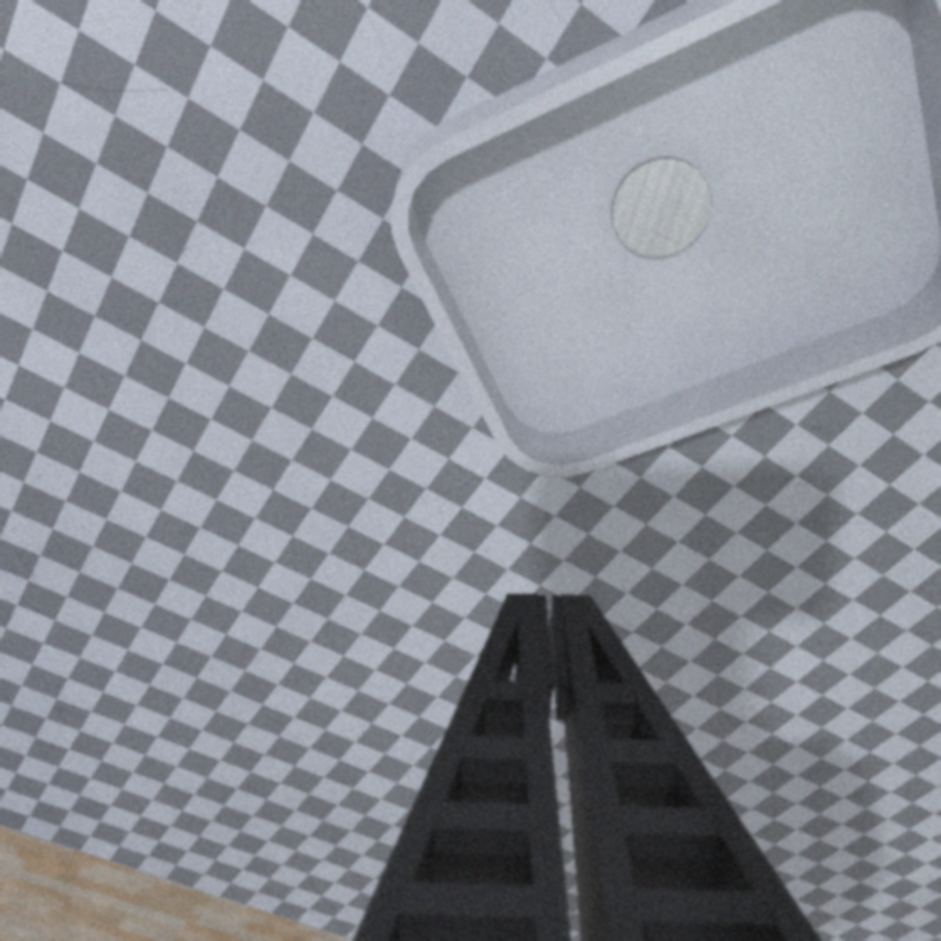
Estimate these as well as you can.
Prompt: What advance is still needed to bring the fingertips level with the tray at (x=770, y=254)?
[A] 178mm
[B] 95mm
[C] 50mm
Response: B

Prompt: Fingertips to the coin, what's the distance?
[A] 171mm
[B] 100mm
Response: B

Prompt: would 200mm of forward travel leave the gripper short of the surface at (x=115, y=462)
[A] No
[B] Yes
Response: A

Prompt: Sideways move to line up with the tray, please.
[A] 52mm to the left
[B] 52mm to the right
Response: B

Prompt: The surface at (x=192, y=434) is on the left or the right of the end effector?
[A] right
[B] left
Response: B

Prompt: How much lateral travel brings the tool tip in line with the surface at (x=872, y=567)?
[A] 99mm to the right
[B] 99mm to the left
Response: A

